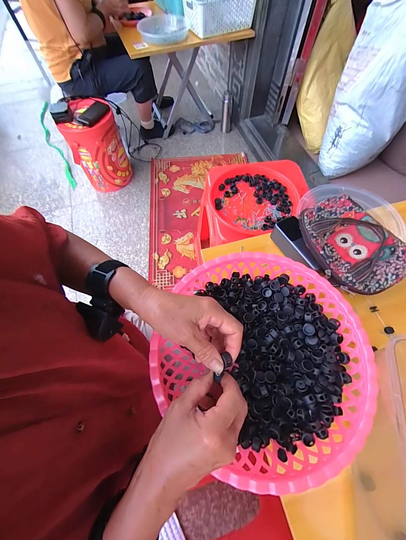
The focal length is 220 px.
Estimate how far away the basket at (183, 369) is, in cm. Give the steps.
Endpoints: (263, 252), (263, 494)
Real size: about 37.8 cm
Size in the image = 494 - 252 = 242 px
Distance = focal length * real size / size in the image = 220 * 37.8 / 242 = 34.4 cm
